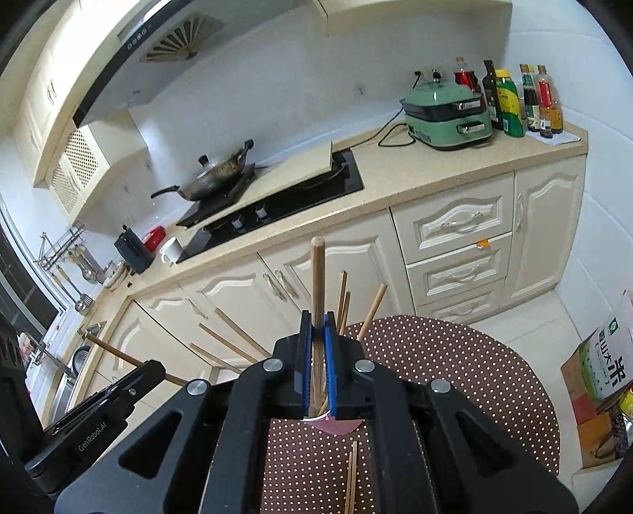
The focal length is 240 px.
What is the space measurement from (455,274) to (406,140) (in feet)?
1.71

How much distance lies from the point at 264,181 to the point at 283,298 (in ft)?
1.37

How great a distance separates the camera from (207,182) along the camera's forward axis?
779 mm

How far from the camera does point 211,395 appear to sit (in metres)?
0.06

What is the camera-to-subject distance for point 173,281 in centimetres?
82.2

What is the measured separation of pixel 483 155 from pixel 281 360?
73.3 cm

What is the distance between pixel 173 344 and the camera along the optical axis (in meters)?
1.09

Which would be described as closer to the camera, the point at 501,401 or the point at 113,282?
the point at 501,401

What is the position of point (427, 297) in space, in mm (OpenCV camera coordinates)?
(402, 143, 803)

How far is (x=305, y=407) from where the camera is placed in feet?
0.21

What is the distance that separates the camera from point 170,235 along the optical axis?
49.36 inches

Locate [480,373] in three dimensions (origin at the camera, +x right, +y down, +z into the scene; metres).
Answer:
(0.237, 0.166, 0.263)

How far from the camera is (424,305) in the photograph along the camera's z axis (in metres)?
0.83

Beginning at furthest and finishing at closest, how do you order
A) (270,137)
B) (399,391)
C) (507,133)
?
(270,137)
(507,133)
(399,391)

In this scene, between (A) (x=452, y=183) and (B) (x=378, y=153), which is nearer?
(A) (x=452, y=183)

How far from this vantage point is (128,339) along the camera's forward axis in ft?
2.75

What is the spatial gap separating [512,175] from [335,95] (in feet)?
2.49

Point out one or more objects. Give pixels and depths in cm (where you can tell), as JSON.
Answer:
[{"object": "pink cup", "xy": [334, 424]}, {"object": "counter", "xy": [415, 173], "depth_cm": 58.9}, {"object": "dotted bench", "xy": [454, 363], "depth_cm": 29.5}]
